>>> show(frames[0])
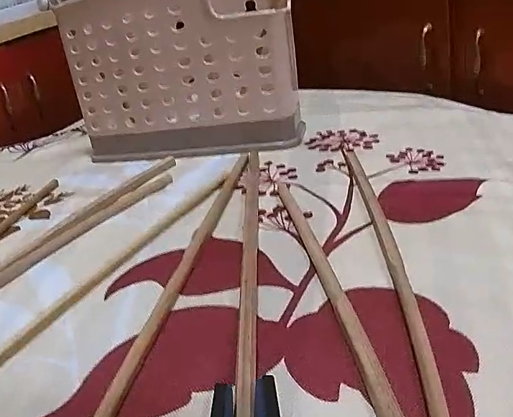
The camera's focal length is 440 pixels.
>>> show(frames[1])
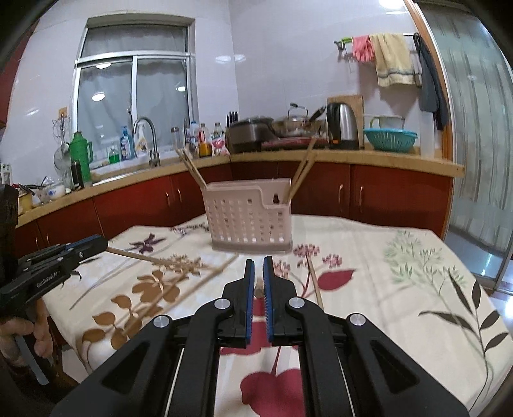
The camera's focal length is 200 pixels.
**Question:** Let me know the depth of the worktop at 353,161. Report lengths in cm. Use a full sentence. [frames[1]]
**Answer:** From where the picture was taken, the worktop at 353,161 is about 60.5 centimeters away.

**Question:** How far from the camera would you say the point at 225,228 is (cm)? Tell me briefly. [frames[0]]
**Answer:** The depth of the point at 225,228 is 23.9 centimeters.

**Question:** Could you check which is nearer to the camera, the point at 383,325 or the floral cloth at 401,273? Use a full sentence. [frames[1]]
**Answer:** For the point at 383,325 versus the floral cloth at 401,273, closer to the camera is the point at 383,325.

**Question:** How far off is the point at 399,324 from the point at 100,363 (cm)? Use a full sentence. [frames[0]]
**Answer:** The point at 100,363 and the point at 399,324 are 11.8 centimeters apart.

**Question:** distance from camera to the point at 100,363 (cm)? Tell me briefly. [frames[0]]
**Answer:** The point at 100,363 is at a depth of 15.7 centimeters.

